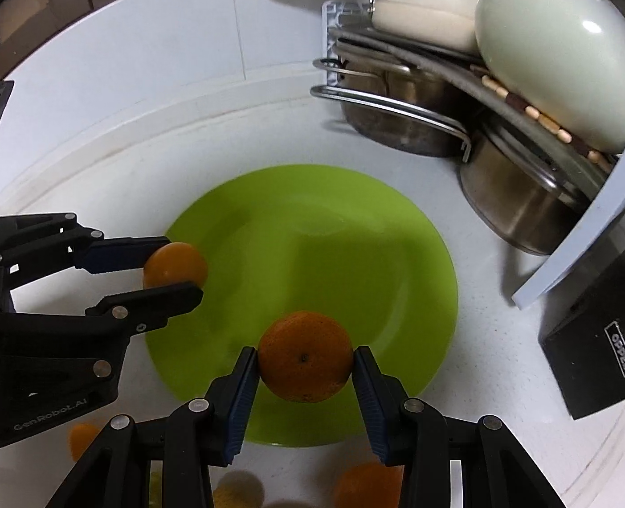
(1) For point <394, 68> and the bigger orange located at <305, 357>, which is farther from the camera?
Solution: point <394, 68>
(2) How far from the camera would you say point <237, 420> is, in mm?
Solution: 72 mm
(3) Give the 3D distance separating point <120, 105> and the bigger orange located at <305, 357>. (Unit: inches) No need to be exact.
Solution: 17 in
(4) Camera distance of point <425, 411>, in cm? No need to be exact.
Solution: 7 cm
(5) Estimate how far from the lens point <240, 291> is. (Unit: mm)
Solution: 185 mm
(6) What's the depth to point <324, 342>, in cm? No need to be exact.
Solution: 10 cm
